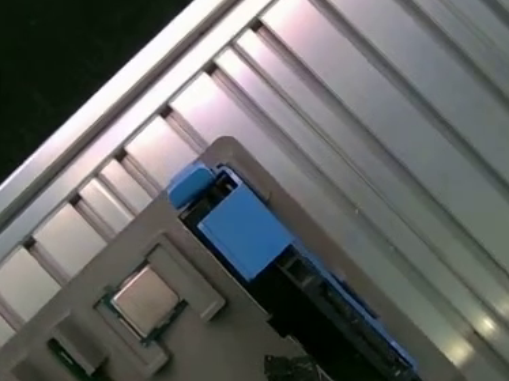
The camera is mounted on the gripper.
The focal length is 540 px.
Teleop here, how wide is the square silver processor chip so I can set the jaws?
To grasp the square silver processor chip, the gripper must open about 32 mm.
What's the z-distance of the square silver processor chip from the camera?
The picture puts the square silver processor chip at a depth of 316 mm.
